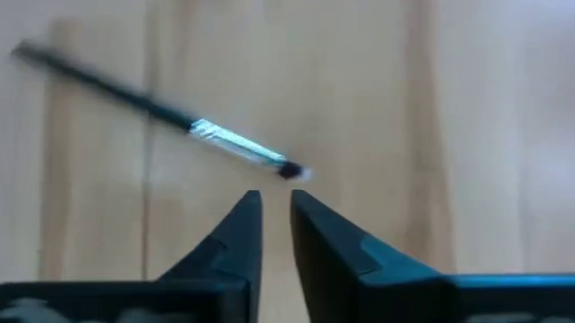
**Question:** Which way would a fan aimed from the silver ferrule near x=204, y=131 at the thin brush near x=44, y=56 push the air, right or left as seen by the camera?
**Answer:** left

**Question:** With y measured downward from the top of the image, whose center has the higher y number, the silver ferrule near x=204, y=131 or the thin brush near x=44, y=56?
**Answer:** the silver ferrule

**Question:** If the picture were rotated 90 degrees to the left, would the thin brush near x=44, y=56 sit above or below the silver ferrule near x=204, y=131?
**Answer:** below

**Question:** Sweeping your gaze down the frame from its upper edge, which would you notice first, the thin brush near x=44, y=56 or the silver ferrule near x=204, y=131?
**Answer:** the thin brush

